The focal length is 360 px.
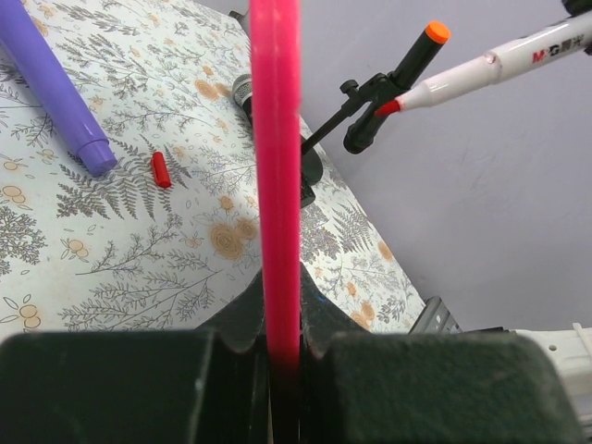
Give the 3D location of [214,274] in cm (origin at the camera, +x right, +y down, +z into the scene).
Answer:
(-7.4, 4.9, 36.2)

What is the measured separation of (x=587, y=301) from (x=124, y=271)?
2.244ft

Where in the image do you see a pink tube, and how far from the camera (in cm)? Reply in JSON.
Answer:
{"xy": [276, 166], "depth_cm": 5.2}

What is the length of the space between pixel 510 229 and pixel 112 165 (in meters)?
0.615

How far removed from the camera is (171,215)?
365mm

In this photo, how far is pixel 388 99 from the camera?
540 millimetres

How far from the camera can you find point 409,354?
0.033 meters

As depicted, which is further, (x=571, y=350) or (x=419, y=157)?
(x=419, y=157)

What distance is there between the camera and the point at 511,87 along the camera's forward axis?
57.7 cm

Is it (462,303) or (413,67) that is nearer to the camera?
(413,67)

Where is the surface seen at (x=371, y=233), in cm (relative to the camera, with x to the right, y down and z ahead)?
(15.2, 1.5, 66.9)

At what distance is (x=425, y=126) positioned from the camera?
2.158ft

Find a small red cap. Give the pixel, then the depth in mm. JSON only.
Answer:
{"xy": [160, 169], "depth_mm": 374}

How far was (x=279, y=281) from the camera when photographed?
0.200 ft

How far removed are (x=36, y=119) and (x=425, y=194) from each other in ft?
1.975

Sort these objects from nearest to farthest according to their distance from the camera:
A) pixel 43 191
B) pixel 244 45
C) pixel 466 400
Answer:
1. pixel 466 400
2. pixel 43 191
3. pixel 244 45

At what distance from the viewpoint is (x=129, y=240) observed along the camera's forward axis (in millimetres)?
316

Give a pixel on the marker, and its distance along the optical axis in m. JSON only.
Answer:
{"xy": [518, 51], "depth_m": 0.099}

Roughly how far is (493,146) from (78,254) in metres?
0.623

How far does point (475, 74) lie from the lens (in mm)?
101
